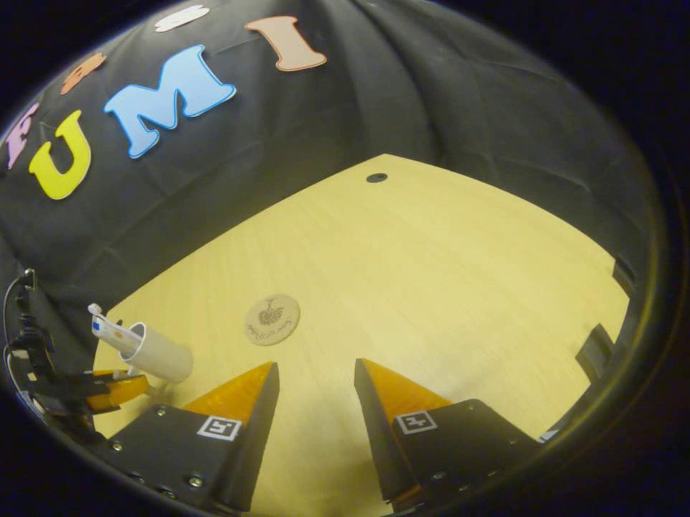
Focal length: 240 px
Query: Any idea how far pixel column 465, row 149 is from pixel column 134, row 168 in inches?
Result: 36.6 inches
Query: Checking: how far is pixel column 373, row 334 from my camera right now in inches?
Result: 10.0 inches
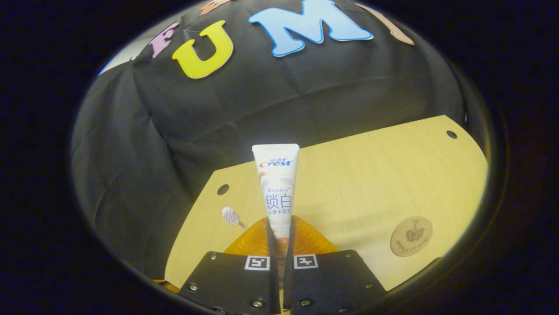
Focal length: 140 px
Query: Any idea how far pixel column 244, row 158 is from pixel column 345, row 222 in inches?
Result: 21.5 inches
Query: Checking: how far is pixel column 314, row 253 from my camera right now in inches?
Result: 3.1 inches
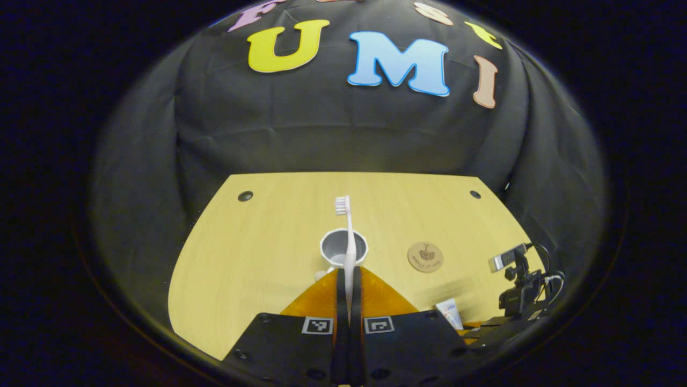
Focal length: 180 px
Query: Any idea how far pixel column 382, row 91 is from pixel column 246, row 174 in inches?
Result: 26.5 inches
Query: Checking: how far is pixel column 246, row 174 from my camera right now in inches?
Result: 25.4 inches
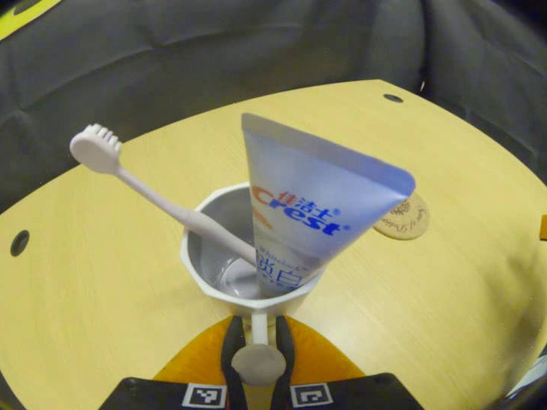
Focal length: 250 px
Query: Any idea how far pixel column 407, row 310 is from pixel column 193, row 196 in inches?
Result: 12.1 inches
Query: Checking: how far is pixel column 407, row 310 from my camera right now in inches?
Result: 7.7 inches
